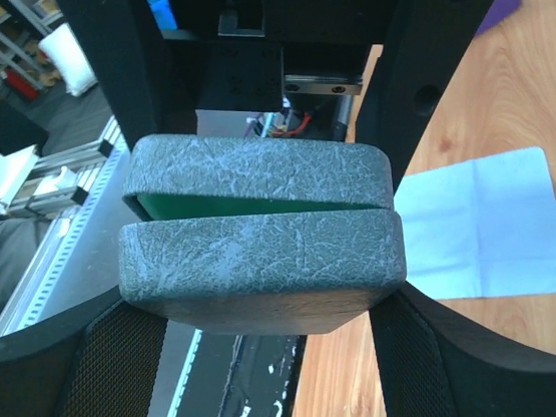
Q: which one is more distant the spot at pixel (166,240) or the spot at pixel (448,69)
A: the spot at pixel (448,69)
Q: What is the depth value of the spot at pixel (78,343) in m?
A: 0.081 metres
Q: How far apart, point to point, are the spot at pixel (448,69) and the spot at pixel (374,16) in m?
A: 0.030 metres
Q: the spot at pixel (130,311) further than 0.05 metres from cam
Reply YES or NO.
A: YES
Q: How far off is the spot at pixel (503,98) from whoever took this picture in m?
A: 0.418 metres
Q: Is the spot at pixel (374,16) nearer the camera than the spot at pixel (38,111), or is it the reverse?
A: the spot at pixel (374,16)
